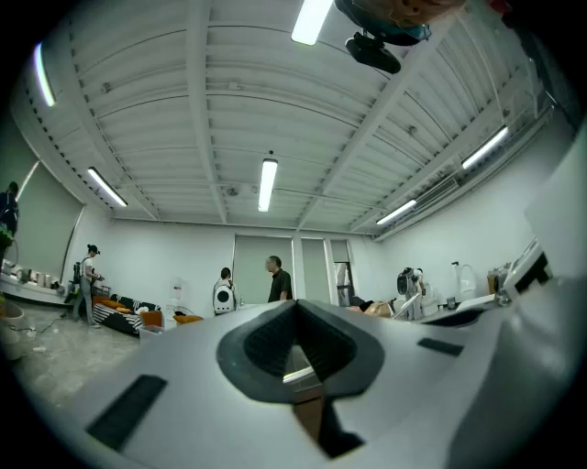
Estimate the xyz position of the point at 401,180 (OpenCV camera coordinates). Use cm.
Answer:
(214.0, -106.0, 227.3)

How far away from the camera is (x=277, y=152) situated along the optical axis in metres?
1.755

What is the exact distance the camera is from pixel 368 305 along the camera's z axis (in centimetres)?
257.4

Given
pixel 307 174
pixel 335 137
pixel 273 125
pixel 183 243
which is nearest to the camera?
pixel 273 125

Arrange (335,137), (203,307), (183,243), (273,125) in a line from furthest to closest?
(183,243), (203,307), (335,137), (273,125)

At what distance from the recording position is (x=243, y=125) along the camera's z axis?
1333mm

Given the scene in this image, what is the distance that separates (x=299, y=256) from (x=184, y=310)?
2991mm

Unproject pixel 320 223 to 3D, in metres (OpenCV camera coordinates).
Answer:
(0.739, -0.301, 3.862)

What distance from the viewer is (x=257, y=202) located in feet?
9.301

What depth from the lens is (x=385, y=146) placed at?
5.272 feet

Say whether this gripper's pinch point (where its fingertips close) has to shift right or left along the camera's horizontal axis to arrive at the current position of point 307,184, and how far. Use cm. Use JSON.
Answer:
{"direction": "right", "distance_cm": 23.3}

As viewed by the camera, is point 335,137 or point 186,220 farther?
point 186,220

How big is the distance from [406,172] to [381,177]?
0.538m

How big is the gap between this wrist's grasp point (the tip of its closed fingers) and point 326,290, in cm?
387.5

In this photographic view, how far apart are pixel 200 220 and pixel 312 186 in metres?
2.724

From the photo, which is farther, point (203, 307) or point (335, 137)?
point (203, 307)

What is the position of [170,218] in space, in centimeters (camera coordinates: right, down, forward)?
(-309.6, -38.0, 276.3)

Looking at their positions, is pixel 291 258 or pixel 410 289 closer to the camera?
pixel 410 289

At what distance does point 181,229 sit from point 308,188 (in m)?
3.225

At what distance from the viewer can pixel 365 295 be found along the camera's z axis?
3.615m

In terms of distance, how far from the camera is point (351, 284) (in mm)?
3914

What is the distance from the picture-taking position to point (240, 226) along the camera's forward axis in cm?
345.7

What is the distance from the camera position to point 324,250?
4.021 meters

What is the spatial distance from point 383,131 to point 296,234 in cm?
303.1

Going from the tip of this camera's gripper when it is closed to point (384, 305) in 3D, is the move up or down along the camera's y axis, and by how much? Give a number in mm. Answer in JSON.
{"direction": "down", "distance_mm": 1381}

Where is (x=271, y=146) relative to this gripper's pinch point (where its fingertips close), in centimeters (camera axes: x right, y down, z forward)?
(-30.6, -122.2, 154.1)

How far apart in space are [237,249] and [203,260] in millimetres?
849
